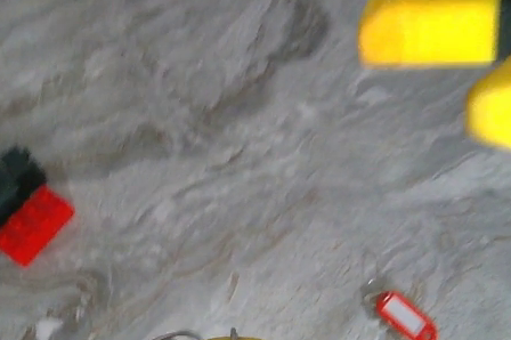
- Going by the picture, should the tiny red rectangular key tag at (397, 310) be shifted right or left to make it less off-centre?
- left
- If a vertical line is drawn on the image halfway between the red block at (32, 226) and the tiny red rectangular key tag at (397, 310), is the red block at (32, 226) to its right or left?
- left
- A crop window starts centred on the image; to move it farther from the red block at (32, 226), should it slide left or right?
- right
- Treating the picture as a map oriented with north at the top, which is further south: the red block at (32, 226) or the tiny red rectangular key tag at (397, 310)?
- the tiny red rectangular key tag
